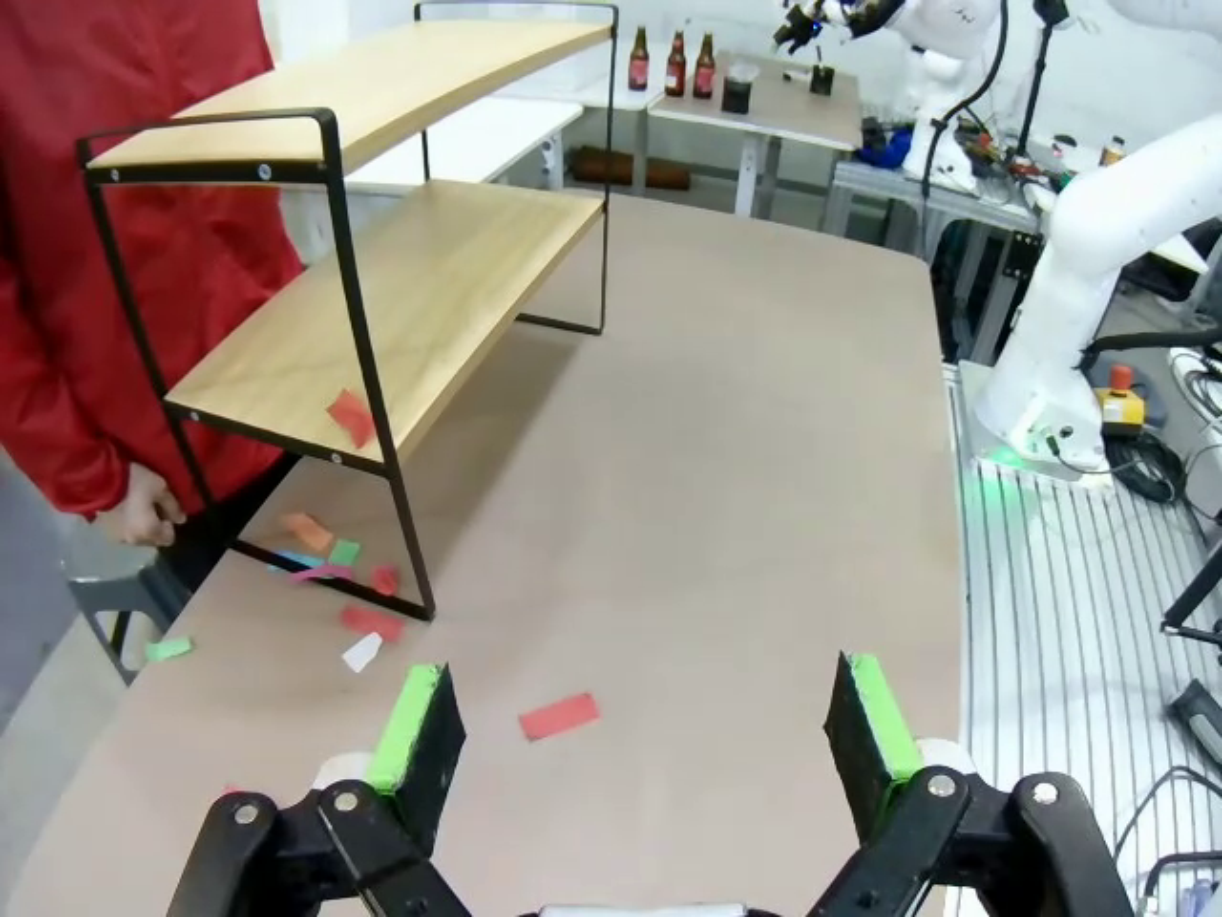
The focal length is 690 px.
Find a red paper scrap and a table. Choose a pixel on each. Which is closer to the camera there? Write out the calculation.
Red paper scrap: at (562, 715), depth ≈ 44.3 cm
Table: at (724, 574), depth ≈ 53.7 cm
Depths: 44.3 < 53.7
Answer: red paper scrap
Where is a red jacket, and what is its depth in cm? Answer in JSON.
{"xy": [136, 249], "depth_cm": 51.1}
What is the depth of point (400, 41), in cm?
46.0
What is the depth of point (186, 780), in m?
0.38
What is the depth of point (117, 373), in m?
0.56
